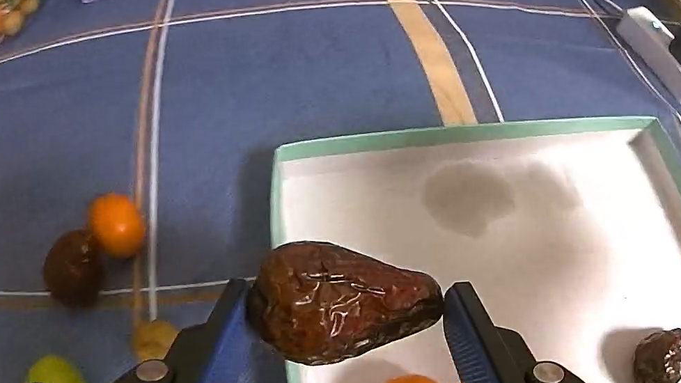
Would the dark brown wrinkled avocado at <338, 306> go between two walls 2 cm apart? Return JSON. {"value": false}
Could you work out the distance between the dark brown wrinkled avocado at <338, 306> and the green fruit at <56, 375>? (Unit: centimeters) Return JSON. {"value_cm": 15.8}
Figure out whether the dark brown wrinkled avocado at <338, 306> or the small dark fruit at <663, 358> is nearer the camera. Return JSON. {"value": "dark brown wrinkled avocado"}
